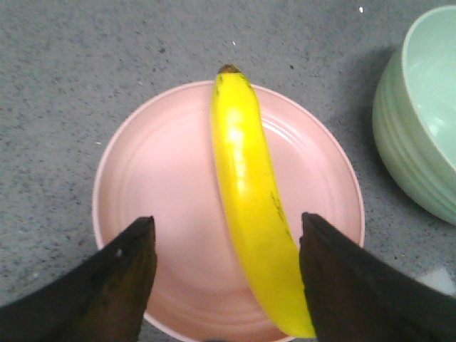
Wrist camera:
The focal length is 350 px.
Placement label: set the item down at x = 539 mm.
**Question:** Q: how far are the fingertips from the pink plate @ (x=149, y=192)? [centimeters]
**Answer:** 14.9

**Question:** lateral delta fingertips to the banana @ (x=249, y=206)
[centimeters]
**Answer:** 1.4 to the right

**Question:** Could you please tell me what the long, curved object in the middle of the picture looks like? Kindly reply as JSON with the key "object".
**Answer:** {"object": "banana"}

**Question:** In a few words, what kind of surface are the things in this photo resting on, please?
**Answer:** A dark grey, speckled surface

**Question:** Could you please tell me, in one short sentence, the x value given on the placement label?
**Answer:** The x value on the label is 539 mm.

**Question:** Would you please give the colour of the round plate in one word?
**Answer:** Pink

